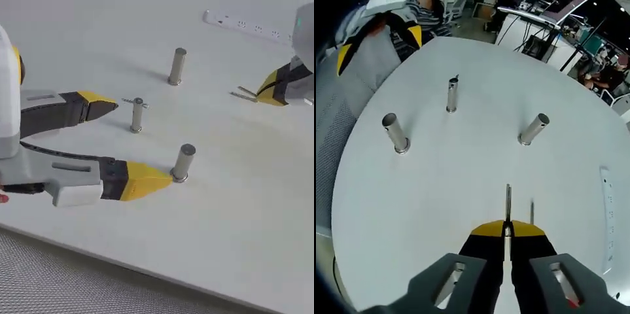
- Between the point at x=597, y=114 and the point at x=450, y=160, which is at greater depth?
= point at x=597, y=114
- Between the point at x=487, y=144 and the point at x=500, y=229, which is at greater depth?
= point at x=487, y=144
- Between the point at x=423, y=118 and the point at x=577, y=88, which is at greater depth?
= point at x=577, y=88
